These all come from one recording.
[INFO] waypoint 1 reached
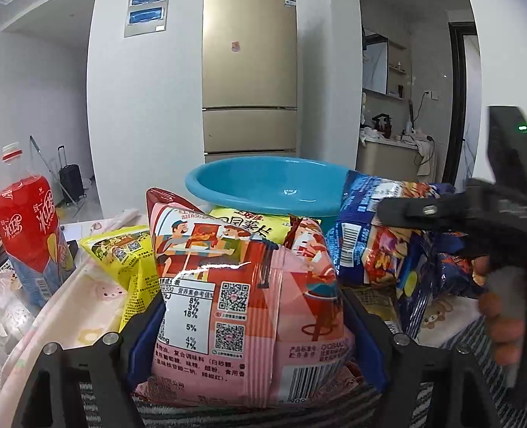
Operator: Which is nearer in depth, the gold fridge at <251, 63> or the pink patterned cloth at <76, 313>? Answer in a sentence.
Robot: The pink patterned cloth is closer to the camera.
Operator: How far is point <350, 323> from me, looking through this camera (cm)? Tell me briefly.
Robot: 9.0 cm or so.
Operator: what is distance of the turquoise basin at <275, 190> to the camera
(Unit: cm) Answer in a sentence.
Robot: The turquoise basin at <275, 190> sits about 55.4 cm away.
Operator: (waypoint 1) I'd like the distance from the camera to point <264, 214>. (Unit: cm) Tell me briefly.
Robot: Approximately 27.0 cm.
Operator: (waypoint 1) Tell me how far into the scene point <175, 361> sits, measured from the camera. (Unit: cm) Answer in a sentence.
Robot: Point <175, 361> sits about 7.0 cm away.
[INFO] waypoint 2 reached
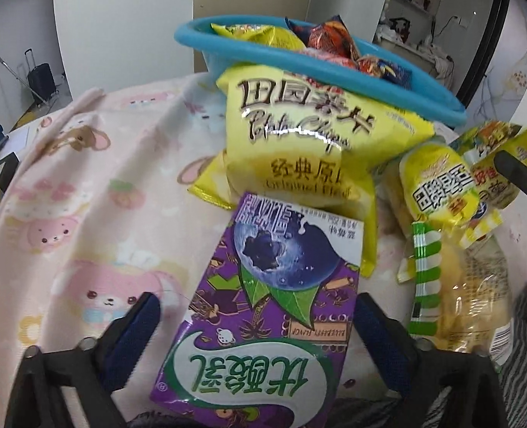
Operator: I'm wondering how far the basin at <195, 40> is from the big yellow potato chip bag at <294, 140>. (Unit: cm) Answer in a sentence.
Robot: It comes to 12.3 cm.
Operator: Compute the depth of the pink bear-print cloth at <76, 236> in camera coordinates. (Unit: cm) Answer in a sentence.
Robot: The camera is 11.2 cm from the pink bear-print cloth at <76, 236>.
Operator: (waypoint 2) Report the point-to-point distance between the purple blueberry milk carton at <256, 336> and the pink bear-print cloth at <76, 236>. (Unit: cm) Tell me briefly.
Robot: Straight line: 12.4 cm.
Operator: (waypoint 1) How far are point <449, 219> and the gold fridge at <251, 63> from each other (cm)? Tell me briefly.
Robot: Estimated: 127.2 cm.
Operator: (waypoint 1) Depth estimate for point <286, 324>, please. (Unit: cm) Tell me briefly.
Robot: 7.6 cm, roughly.
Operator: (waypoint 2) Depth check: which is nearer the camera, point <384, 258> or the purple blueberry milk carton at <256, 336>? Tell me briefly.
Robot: the purple blueberry milk carton at <256, 336>
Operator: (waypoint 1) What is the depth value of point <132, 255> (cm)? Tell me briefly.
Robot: Close to 19.0 cm.
